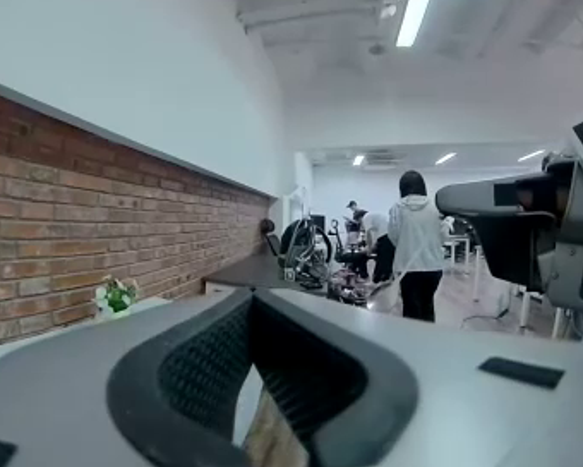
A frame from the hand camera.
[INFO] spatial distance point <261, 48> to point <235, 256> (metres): 2.1
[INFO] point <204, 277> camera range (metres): 1.7
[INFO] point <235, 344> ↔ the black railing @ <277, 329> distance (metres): Not in view
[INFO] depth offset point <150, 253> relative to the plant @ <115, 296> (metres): 0.4
